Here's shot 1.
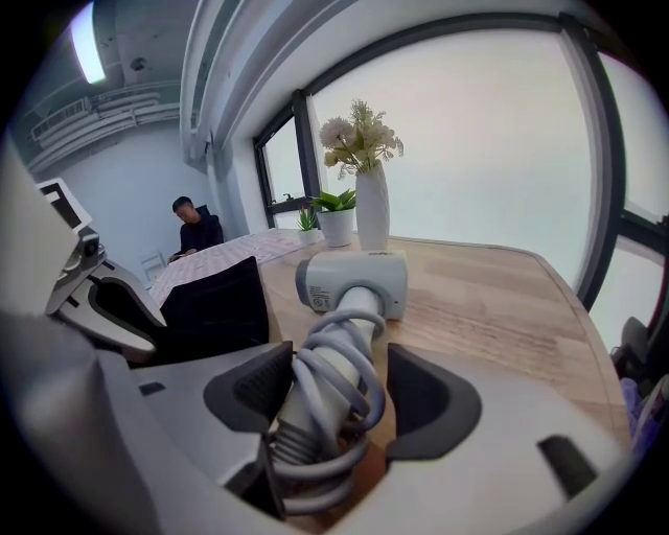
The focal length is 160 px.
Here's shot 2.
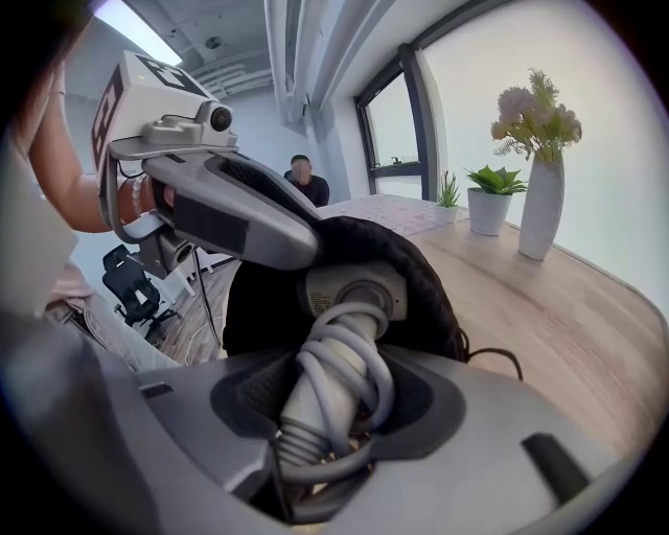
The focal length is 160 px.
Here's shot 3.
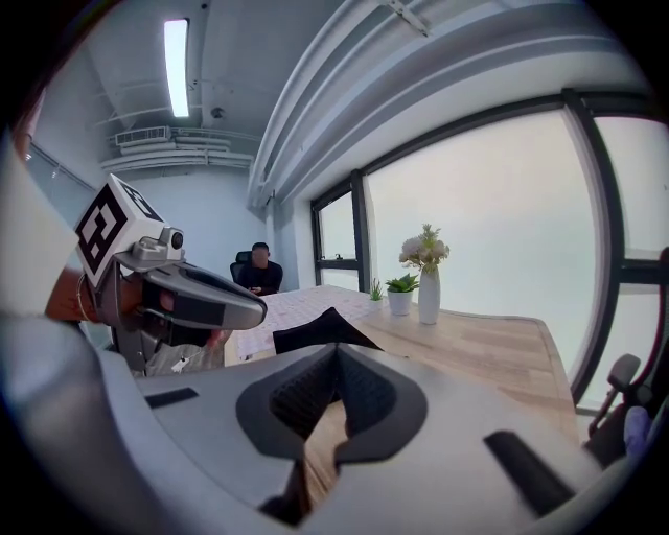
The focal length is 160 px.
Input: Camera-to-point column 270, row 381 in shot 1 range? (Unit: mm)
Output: 63 mm
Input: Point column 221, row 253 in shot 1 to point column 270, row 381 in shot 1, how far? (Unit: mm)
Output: 764 mm
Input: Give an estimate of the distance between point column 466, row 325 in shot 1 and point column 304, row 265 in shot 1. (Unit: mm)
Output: 183 mm
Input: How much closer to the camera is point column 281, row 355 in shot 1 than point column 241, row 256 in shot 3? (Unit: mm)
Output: 1899 mm
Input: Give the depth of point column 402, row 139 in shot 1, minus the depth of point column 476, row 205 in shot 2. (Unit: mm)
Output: 374 mm
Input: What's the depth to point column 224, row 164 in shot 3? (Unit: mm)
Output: 2098 mm
